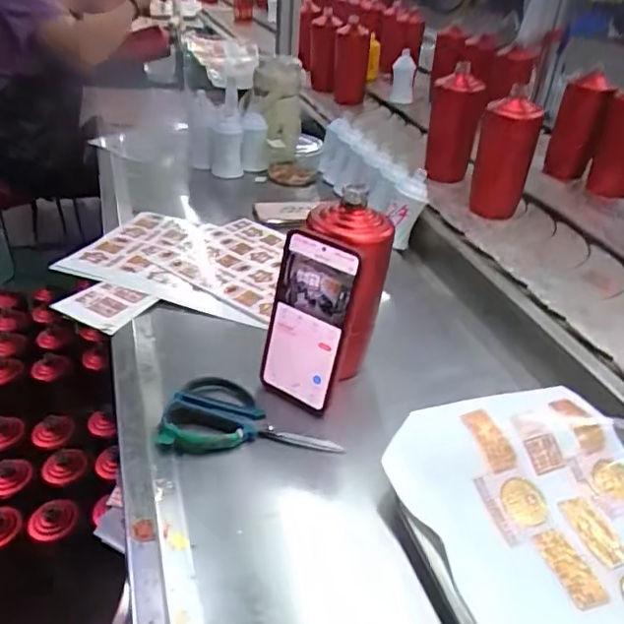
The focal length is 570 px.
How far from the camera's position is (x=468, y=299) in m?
0.774

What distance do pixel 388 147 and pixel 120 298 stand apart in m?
0.553

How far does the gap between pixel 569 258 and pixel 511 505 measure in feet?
1.587

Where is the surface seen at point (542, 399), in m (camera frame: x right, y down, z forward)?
(0.228, 0.086, 0.560)

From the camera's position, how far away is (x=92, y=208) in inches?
68.33

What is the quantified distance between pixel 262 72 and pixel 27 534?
97.0 centimetres

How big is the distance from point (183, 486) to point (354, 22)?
61.70 inches

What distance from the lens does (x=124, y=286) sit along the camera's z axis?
0.689 m

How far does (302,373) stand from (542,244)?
50.7 centimetres

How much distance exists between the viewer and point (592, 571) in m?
0.432

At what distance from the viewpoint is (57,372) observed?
1.200m

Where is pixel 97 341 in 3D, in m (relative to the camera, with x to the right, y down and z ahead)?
(-0.479, 0.065, 1.269)

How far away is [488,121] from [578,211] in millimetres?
212

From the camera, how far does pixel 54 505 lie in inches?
36.33

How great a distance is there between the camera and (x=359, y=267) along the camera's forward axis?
49.4 centimetres

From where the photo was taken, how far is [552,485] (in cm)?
48.7

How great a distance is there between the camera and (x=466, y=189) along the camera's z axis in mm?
1056

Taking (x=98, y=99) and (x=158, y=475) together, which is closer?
(x=158, y=475)

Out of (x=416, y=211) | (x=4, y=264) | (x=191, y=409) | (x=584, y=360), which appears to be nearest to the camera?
(x=191, y=409)

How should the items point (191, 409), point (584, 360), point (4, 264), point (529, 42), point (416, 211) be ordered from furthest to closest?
point (4, 264) → point (529, 42) → point (416, 211) → point (584, 360) → point (191, 409)

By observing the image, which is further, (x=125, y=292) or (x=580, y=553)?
(x=125, y=292)

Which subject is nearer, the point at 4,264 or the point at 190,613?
the point at 190,613

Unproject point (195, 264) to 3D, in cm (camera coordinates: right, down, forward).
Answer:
(-15.6, -6.4, 76.0)
